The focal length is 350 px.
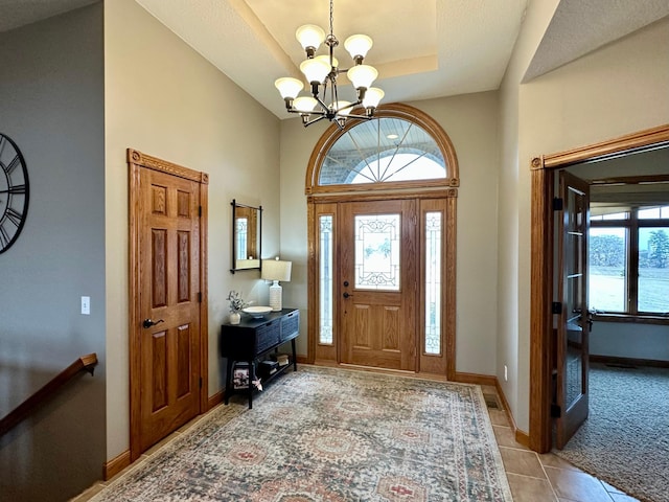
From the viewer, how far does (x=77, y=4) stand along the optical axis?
232 cm

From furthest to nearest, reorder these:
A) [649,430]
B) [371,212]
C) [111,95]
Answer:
1. [371,212]
2. [649,430]
3. [111,95]

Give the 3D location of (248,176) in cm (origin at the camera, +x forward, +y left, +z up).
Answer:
(395, 99, 85)

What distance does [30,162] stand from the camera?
2510mm

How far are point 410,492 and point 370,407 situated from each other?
3.83ft

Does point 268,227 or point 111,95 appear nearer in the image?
point 111,95

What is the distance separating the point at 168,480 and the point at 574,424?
3.10 metres

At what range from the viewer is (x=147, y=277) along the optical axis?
261 cm

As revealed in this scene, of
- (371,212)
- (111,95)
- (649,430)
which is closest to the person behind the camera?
(111,95)

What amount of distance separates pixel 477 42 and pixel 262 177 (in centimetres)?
262

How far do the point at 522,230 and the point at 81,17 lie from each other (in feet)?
11.6

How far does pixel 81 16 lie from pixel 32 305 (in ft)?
6.72

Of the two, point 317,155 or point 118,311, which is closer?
point 118,311

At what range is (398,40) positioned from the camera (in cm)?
323

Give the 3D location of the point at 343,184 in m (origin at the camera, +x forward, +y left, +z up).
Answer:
(4.43, -0.11, 0.85)

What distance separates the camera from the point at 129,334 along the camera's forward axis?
2457 millimetres

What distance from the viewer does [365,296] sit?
4359mm

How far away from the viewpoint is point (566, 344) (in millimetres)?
2656

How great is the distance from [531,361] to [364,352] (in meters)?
2.11

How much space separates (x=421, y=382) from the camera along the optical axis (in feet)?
13.0

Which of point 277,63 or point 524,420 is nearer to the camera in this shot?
point 524,420

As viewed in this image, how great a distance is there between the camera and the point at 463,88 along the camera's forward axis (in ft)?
12.5

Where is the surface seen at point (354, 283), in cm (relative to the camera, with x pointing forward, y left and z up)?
(440, -26, -42)
